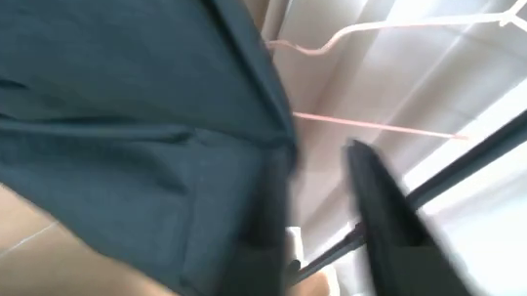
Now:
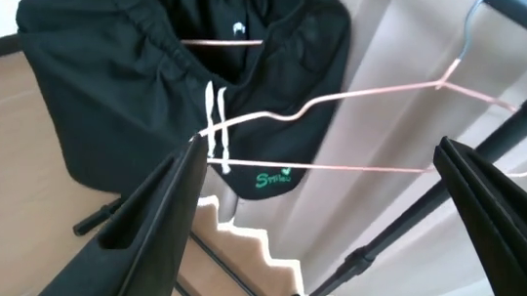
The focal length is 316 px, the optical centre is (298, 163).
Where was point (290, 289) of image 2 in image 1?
[290, 255]
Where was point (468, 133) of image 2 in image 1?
[505, 98]
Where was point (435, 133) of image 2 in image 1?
[466, 97]
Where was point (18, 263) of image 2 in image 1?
[20, 209]
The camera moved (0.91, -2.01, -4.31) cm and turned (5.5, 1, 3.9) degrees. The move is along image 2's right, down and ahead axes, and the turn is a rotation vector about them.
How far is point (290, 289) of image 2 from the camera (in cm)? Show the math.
Same point in image 1: (290, 255)
Lens distortion: small
Corrected for the turn = (290, 255) rotated by (-5.5, -1, -3.9) degrees = (292, 290)
Disparity in x = 292 − 290 = 2 px, too small to triangulate
Depth ≈ 127.5 cm
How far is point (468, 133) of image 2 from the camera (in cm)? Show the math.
Same point in image 1: (505, 98)
Lens distortion: small
Corrected for the turn = (505, 98) rotated by (-5.5, -1, -3.9) degrees = (490, 116)
Disparity in x = 490 − 468 = 22 px
Pixels from centre = 490 − 298 = 192 px
Depth = (focal length × move right − pixels from centre × move ahead) / disparity = (316 × 0.91 − 192 × (-4.31)) / 22 = (287.56 − (-827.52)) / 22 = 1115.08 / 22 = 50.7 cm
